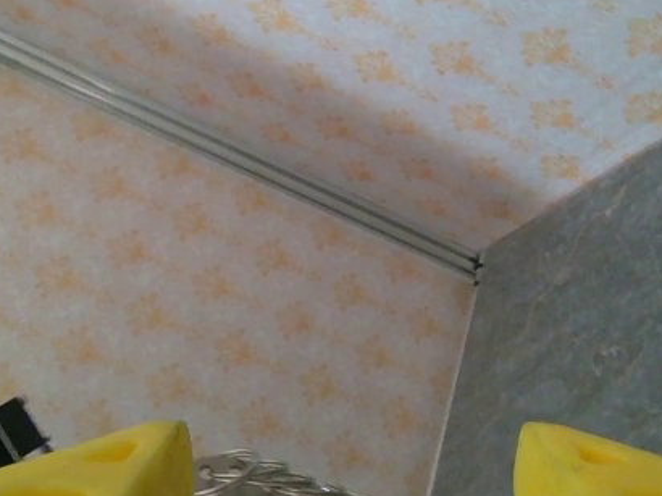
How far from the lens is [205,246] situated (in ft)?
2.891

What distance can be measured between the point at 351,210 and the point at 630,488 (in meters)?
0.877

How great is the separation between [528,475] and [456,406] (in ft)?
2.474

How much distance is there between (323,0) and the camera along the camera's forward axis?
0.621m

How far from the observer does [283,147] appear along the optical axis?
894mm

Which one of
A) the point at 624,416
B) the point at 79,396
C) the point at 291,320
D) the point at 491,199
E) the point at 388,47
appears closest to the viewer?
the point at 624,416

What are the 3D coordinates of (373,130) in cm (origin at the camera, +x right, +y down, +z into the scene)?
(5.4, -14.9, 78.9)

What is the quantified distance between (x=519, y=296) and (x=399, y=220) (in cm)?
24.6

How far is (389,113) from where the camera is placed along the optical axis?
74.7 centimetres

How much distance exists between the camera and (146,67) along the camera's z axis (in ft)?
2.702

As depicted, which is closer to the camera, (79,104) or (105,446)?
(105,446)

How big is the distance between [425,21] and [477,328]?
420 millimetres

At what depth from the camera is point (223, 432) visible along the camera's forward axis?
817mm

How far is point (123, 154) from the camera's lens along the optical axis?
88.2 cm

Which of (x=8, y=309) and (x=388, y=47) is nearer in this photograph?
(x=388, y=47)

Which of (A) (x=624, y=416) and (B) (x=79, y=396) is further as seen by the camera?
(B) (x=79, y=396)

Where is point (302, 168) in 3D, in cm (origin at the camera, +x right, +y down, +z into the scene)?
(-4.1, -11.7, 92.5)

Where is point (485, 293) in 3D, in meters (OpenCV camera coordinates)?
(0.212, 0.062, 0.865)

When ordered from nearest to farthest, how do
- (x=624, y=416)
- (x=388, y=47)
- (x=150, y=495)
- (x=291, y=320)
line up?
1. (x=150, y=495)
2. (x=624, y=416)
3. (x=388, y=47)
4. (x=291, y=320)

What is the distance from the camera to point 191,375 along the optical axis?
0.825 meters

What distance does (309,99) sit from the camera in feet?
2.537

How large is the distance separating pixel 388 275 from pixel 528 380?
1.055 ft

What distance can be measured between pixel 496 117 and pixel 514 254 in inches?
8.38
